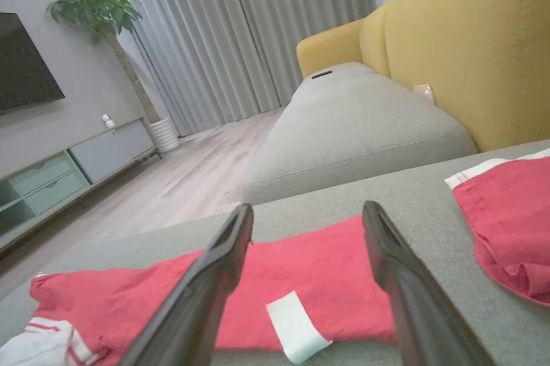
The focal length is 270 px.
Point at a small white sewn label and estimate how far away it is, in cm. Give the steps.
Location: (302, 340)
Edges: (278, 337), (309, 318)
Span in the image = √((309 - 278)² + (337 - 318)²) = 36 px
True span ≈ 2.6 cm
Depth = focal length × true span / span in the image = 270 × 2.6 / 36 = 19.5 cm
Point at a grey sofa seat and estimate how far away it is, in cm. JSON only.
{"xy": [359, 130], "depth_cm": 65.2}
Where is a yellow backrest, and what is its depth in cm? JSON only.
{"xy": [528, 41], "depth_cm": 41.8}
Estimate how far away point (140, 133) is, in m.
2.78
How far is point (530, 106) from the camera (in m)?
0.46
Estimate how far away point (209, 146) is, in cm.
284.4
